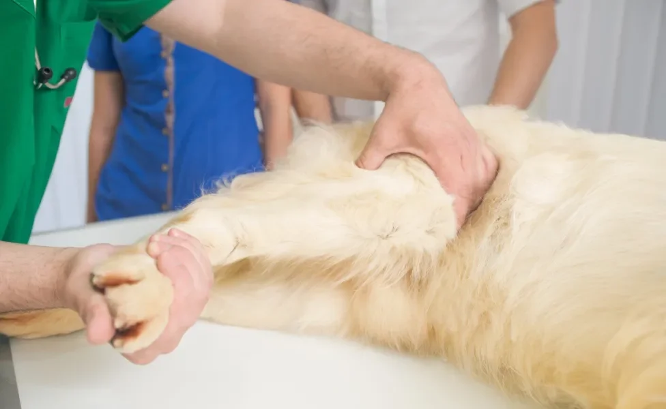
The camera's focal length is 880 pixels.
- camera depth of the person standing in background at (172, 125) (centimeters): 168.9
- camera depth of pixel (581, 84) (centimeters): 212.3
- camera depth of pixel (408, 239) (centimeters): 109.2
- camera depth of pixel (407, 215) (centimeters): 109.8
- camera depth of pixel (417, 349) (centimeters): 107.1
